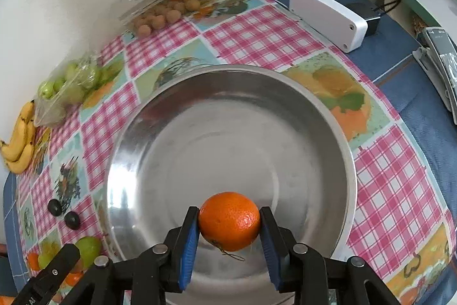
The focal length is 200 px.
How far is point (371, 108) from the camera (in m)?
0.164
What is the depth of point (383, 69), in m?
0.170
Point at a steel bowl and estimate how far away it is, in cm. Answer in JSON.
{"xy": [228, 121], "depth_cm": 19.8}
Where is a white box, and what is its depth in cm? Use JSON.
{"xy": [327, 17], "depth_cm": 17.1}
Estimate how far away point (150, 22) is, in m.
0.268
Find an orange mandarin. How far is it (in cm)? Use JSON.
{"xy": [230, 220], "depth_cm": 9.9}
